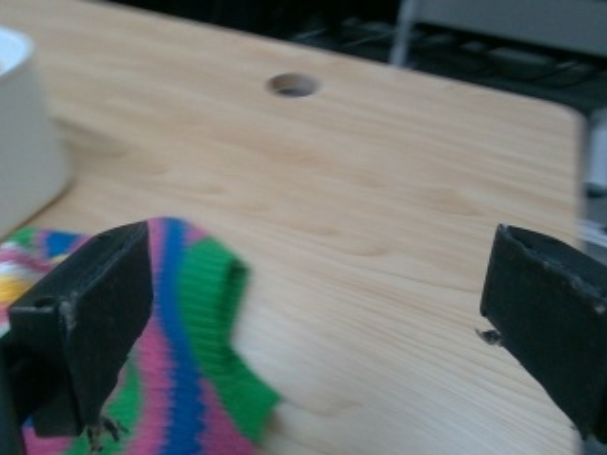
Which is farther away in this picture, the point at (128, 50) or the point at (334, 133)? Use a full sentence. Of the two, the point at (128, 50) and the point at (334, 133), the farther is the point at (128, 50).
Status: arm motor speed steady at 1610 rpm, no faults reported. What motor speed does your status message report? The reported motor speed is 1610 rpm.
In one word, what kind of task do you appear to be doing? Manipulation
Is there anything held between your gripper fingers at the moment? No, my fingers are open with nothing held between them.
What's farther from the viewpoint: the cloth at (188, 380) or the point at (412, 345)? Use a full sentence. Of the cloth at (188, 380) and the point at (412, 345), the one with the larger depth is the point at (412, 345).
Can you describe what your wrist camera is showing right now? I see a light wood-grain tabletop with a round hole near its far edge. A brightly striped cloth in pink, blue and green lies at the lower left, and part of a white object shows at the left edge. My two dark gripper fingers are in the foreground, and the area behind the table is dark and blurry.
Distance, the cloth at (188, 380) to the point at (575, 184)? Use a full sentence. The vector from the cloth at (188, 380) to the point at (575, 184) has a length of 306 millimetres.
